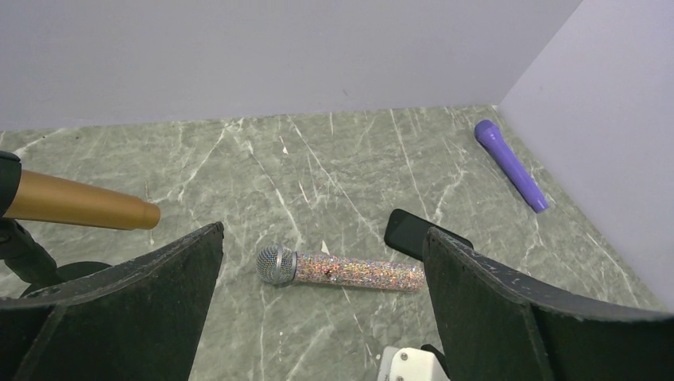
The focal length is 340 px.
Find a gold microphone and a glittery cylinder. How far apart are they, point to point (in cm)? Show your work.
Gold microphone: pixel (52, 198), depth ≈ 23.2 cm
Glittery cylinder: pixel (323, 269), depth ≈ 44.3 cm
Offset in the image plane ≈ 20.2 cm
Depth offset = 44.3 - 23.2 = 21.1 cm
Total distance = sqrt(offset in the image plane^2 + depth offset^2) = sqrt(20.2^2 + 21.1^2) = 29.2 cm
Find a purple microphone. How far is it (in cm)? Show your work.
Pixel: (487, 132)
Opposite edges: (479, 123), (546, 207)
Size in pixels = sqrt((546 - 479)^2 + (207 - 123)^2) = 107 px
Real size ≈ 22.8 cm
Distance = focal length * real size / size in pixels = 340 * 22.8 / 107 = 72.4 cm
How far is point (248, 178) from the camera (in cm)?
54.3
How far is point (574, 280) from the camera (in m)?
0.61
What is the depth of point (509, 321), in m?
0.07
